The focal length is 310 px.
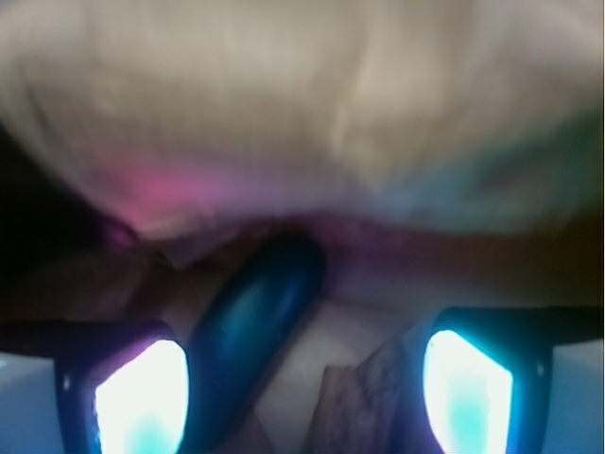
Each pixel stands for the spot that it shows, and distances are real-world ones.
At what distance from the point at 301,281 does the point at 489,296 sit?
6.0 cm

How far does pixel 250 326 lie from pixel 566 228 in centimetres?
10.3

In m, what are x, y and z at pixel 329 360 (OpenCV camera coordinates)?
(0.013, 0.040, 0.095)

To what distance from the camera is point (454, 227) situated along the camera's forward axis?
96mm

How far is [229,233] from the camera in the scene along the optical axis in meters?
0.10

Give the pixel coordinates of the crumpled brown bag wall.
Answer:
(313, 103)

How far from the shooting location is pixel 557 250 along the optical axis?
0.09 metres

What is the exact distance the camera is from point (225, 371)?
0.09 m

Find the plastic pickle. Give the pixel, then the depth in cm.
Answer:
(255, 321), 9.2 cm

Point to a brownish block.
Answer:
[364,407]

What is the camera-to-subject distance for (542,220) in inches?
3.62

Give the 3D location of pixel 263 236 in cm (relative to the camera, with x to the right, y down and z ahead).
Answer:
(-0.8, 0.2, 10.4)

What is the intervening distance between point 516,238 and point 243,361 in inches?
3.63

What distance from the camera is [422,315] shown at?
0.10 meters

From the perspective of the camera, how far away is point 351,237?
0.10 meters

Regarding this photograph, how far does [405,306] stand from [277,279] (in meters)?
0.04

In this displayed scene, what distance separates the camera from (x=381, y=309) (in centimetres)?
10.1
